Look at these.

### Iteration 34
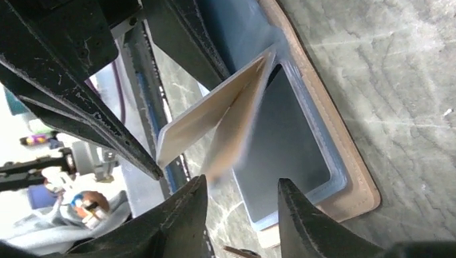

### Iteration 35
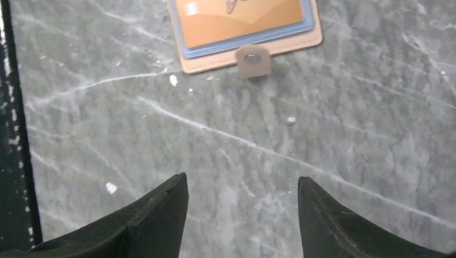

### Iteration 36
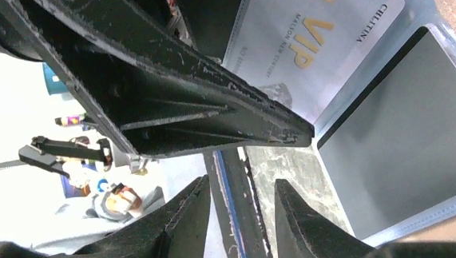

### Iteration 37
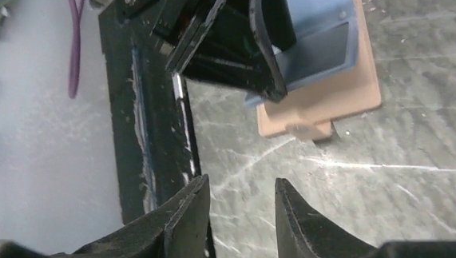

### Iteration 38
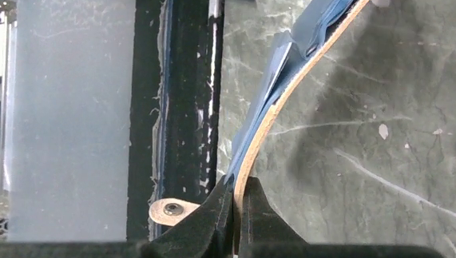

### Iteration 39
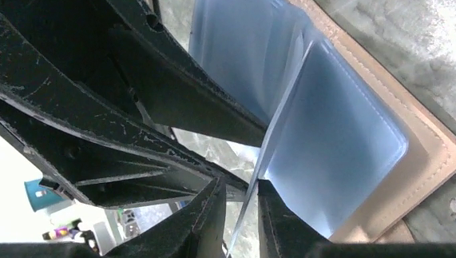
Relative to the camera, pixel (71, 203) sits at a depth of 104.5 in.
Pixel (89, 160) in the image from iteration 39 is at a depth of 6.5 in.
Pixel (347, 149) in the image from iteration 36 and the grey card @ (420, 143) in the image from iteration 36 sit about 1.7 in from each other.
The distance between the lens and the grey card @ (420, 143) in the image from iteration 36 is 4.8 in.
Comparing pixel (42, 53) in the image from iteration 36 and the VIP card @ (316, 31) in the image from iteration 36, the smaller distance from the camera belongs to pixel (42, 53) in the image from iteration 36.
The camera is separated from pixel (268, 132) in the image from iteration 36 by 5.7 in.
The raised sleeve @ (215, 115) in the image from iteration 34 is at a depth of 6.9 in.
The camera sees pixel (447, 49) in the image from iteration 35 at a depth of 8.9 in.
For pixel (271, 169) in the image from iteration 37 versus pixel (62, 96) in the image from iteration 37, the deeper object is pixel (62, 96) in the image from iteration 37.
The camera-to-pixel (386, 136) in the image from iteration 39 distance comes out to 4.7 in.
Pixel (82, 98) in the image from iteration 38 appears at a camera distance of 17.7 in.
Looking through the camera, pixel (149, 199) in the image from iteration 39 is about 6.9 in away.
